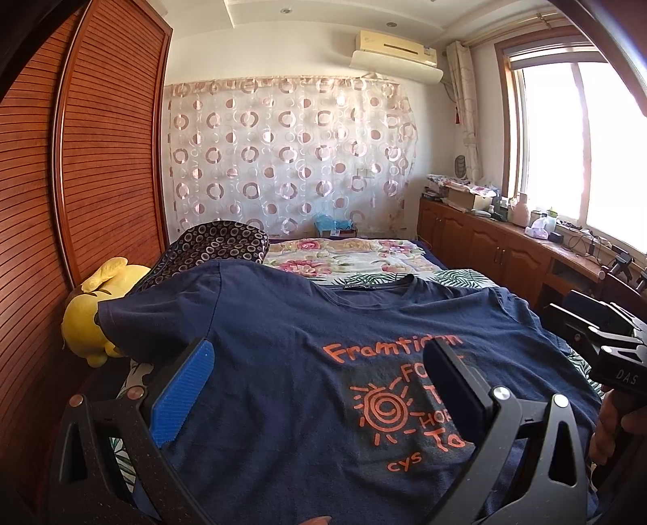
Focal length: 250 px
Operator: How far does pixel 225,145 lie from the point of view of this shot (m)?
Robot: 1.80 m
Operator: At what distance from the camera does pixel 180,216 appear (m)?
Robot: 1.99 m
Operator: Pixel 158,198 and pixel 301,108: which one is nearer to the camera?
Robot: pixel 158,198
Operator: How far away from the viewer does pixel 342,156 sit (m)?
Robot: 1.97 m
Operator: Which one is closer to the lens, pixel 293,197 or pixel 300,309, in this image?
Robot: pixel 300,309
Operator: What distance is there between pixel 180,216 and pixel 301,108 (m)?
Robot: 1.42 m
Operator: Compute the norm of the vector from pixel 158,198 to pixel 300,309. (Unit: m)
Robot: 1.16 m
